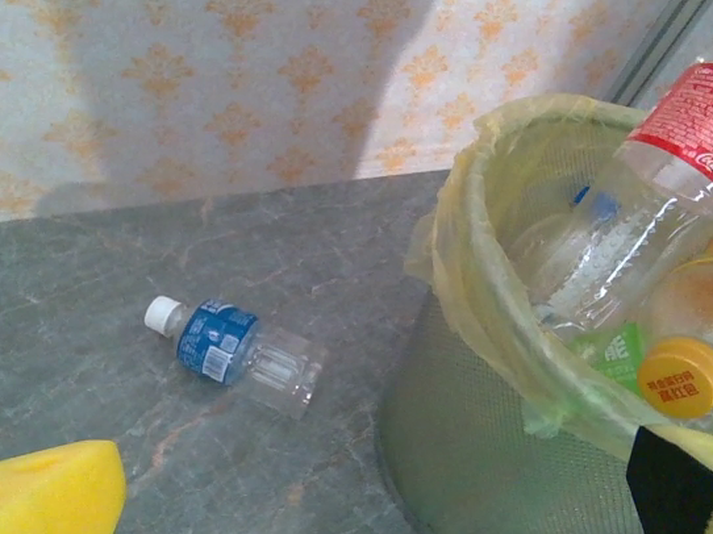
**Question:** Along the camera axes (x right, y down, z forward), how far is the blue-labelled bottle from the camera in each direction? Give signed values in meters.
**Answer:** -0.117, 0.066, 0.420

